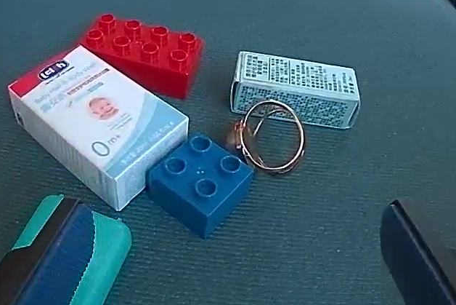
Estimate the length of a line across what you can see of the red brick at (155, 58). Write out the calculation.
Real span ≈ 6.4 cm
Endpoints: (81, 37), (197, 70)
Apparent span = √((197 - 81)² + (70 - 37)²) = 121 px
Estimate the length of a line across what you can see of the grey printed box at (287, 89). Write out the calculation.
Real span ≈ 6.5 cm
Endpoints: (232, 81), (360, 101)
Apparent span = √((360 - 232)² + (101 - 81)²) = 130 px
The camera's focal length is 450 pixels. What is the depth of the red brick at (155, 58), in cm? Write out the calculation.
Depth = focal length · real span / apparent span = 450 · 6.4 / 121 = 23.8 cm
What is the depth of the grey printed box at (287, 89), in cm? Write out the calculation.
Depth = focal length · real span / apparent span = 450 · 6.5 / 130 = 22.5 cm
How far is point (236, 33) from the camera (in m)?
0.29
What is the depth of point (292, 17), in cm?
31.5
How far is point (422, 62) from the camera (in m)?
0.29
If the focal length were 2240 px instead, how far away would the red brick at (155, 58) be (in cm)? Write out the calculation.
Depth = focal length · real span / apparent span = 2240 · 6.4 / 121 = 118.5 cm
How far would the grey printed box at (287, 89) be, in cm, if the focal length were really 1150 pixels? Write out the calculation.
Depth = focal length · real span / apparent span = 1150 · 6.5 / 130 = 57.5 cm
